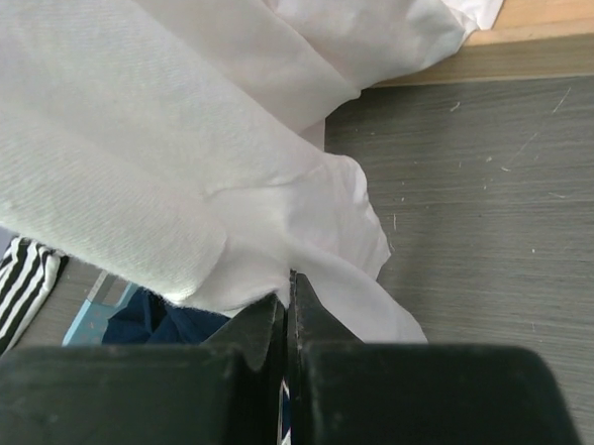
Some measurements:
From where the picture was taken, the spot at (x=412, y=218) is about 38.8 centimetres away.
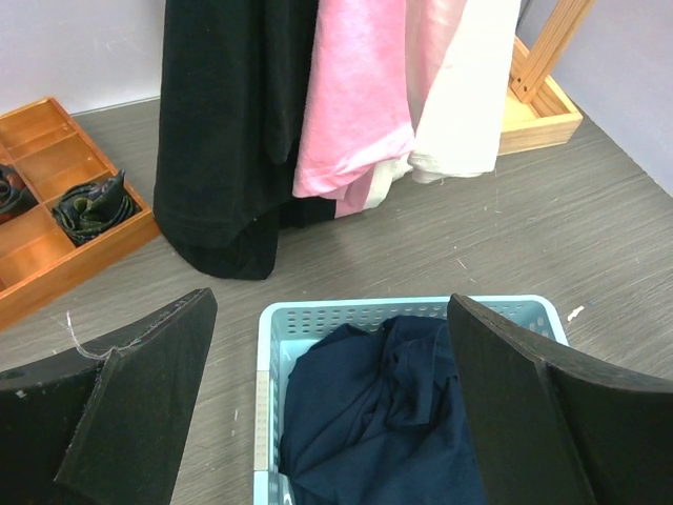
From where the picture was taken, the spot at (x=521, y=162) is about 63.7 centimetres away.
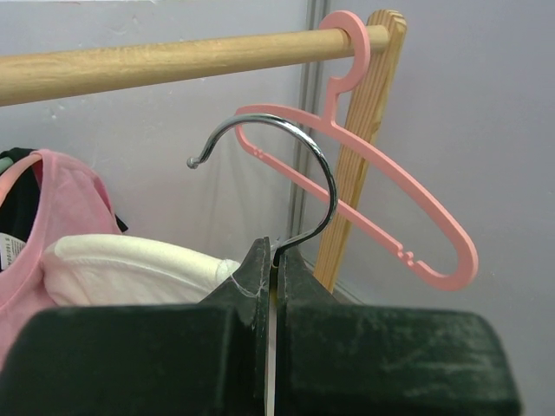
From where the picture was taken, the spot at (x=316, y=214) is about 84.6 centimetres away.
